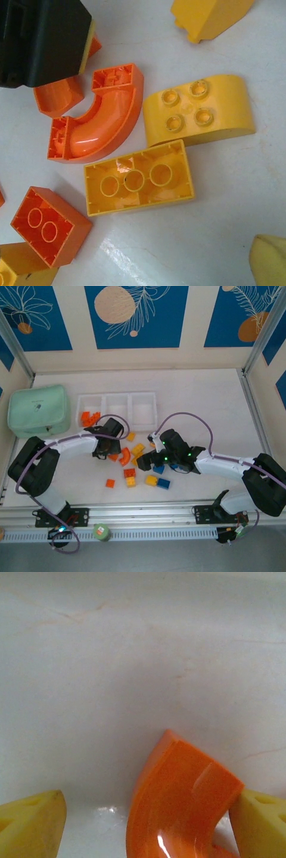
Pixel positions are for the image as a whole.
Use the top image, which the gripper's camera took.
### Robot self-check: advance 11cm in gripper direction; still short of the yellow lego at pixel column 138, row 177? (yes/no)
no

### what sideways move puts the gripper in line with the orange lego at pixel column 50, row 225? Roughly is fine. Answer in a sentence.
It comes to 5cm left.

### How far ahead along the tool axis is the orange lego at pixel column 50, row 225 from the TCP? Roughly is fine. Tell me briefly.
Approximately 6cm.

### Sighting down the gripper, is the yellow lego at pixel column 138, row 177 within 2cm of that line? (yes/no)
yes

